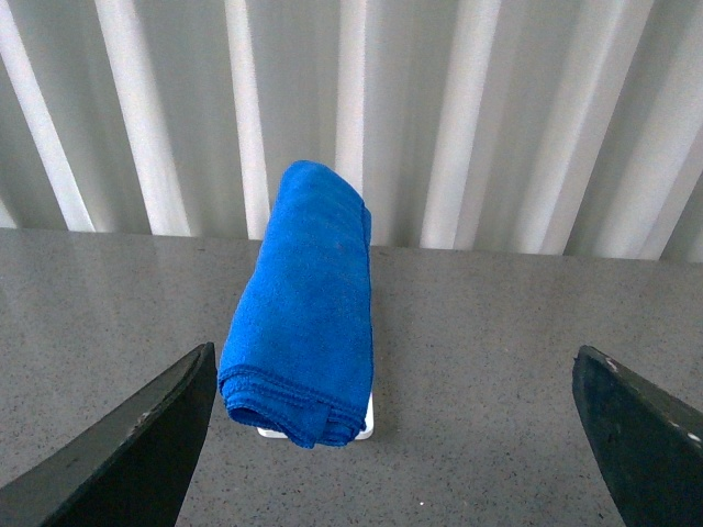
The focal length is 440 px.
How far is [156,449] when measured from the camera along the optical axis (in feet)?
0.245

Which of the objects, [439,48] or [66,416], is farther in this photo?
[439,48]

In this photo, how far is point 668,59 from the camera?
22.61 inches

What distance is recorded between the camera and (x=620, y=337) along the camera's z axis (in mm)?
548

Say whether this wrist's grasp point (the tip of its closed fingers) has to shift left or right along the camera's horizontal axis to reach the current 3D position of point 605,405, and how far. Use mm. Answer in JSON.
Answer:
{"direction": "right", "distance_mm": 43}

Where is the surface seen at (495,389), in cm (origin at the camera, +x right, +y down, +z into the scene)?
(15.3, 12.6, 46.2)

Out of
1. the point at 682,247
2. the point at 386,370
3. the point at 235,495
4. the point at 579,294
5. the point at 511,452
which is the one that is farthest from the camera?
the point at 682,247

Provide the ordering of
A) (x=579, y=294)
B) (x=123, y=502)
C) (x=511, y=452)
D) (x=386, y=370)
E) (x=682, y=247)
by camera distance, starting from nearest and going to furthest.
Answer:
(x=123, y=502), (x=511, y=452), (x=386, y=370), (x=579, y=294), (x=682, y=247)

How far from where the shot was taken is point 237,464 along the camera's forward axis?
1.226ft

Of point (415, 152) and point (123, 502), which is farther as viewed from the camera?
point (415, 152)

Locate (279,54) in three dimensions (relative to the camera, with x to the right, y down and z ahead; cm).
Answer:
(-9.5, -28.6, 57.7)

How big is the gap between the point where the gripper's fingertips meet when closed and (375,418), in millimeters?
344

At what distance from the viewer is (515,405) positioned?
1.456ft

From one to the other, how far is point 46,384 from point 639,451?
1.706 ft

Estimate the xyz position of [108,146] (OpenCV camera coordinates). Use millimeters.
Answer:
(-379, -193, 678)

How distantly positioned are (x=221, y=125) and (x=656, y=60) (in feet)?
1.992

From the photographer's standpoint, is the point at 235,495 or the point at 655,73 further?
the point at 655,73

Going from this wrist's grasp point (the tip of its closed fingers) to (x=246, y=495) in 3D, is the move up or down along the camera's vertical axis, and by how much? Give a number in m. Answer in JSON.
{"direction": "down", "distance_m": 0.160}

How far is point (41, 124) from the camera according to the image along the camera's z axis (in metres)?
0.618

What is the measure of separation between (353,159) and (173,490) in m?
0.593

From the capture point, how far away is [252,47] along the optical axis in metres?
0.553

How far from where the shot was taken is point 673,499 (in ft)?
0.238

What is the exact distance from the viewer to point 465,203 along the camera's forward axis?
2.213ft

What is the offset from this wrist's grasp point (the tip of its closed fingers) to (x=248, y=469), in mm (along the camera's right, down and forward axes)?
(-96, 148, 268)

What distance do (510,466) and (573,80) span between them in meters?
0.495

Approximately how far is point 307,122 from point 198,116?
0.161 meters

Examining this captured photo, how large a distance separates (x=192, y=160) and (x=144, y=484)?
66.6 cm
